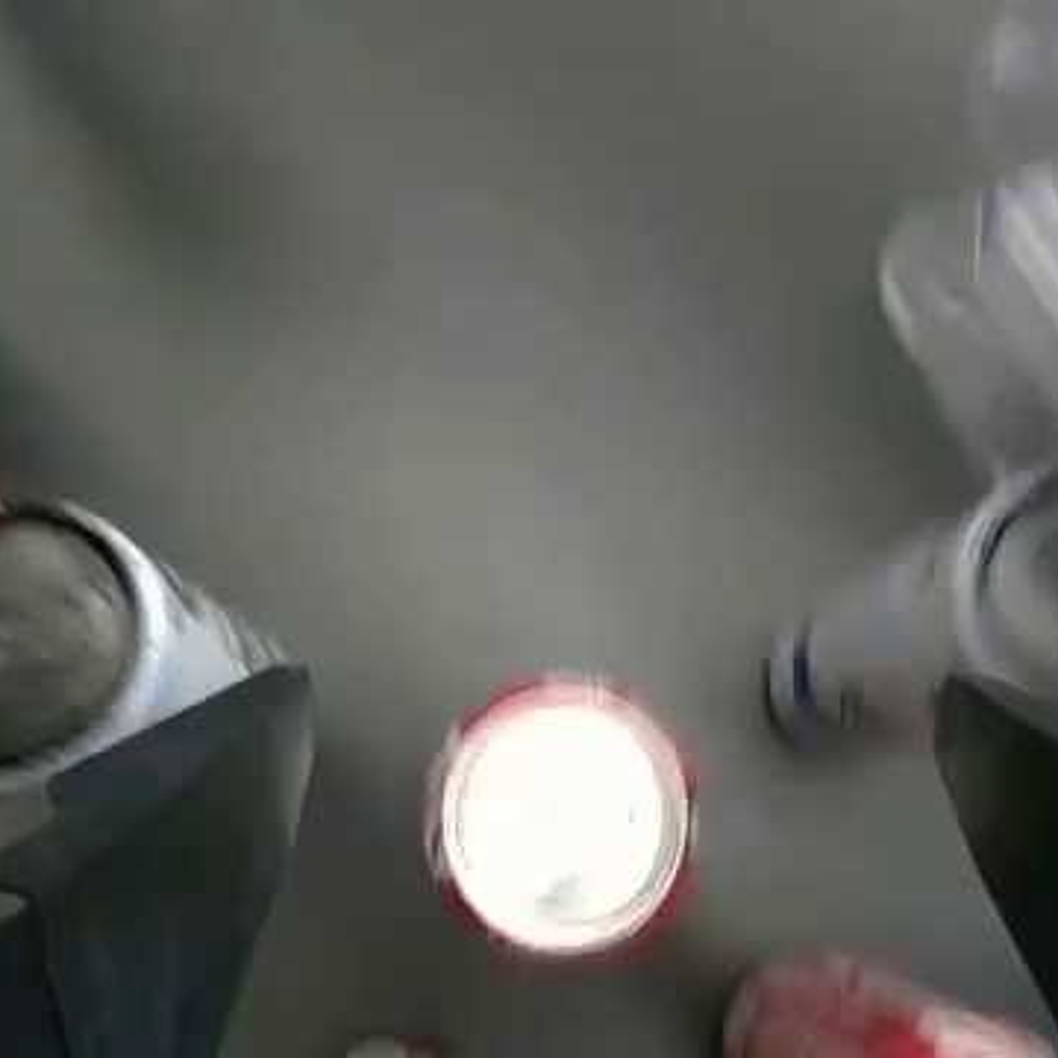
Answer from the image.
5 in wide hole, the red can at [559, 818] pass or not
Write 1 for yes and 0 for no. 1
